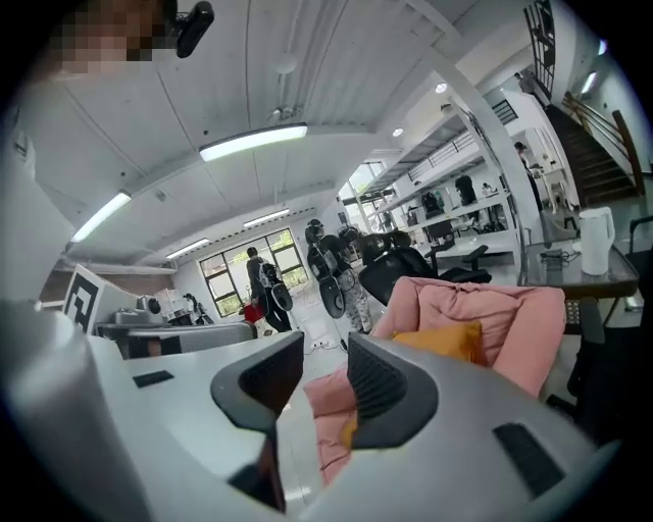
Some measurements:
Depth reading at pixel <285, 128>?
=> 4 feet
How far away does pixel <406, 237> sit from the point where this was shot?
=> 3 feet
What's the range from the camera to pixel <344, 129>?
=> 7 feet
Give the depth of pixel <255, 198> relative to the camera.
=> 11 feet
